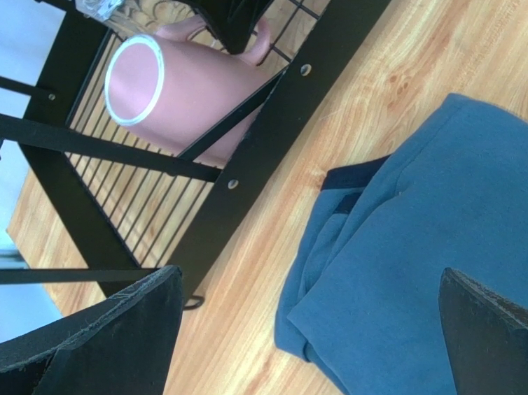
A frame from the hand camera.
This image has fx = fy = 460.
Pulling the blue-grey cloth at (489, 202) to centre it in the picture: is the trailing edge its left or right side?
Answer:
Right
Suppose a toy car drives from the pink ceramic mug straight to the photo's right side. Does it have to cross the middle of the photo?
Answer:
Yes
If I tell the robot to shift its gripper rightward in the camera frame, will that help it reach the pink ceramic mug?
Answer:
No
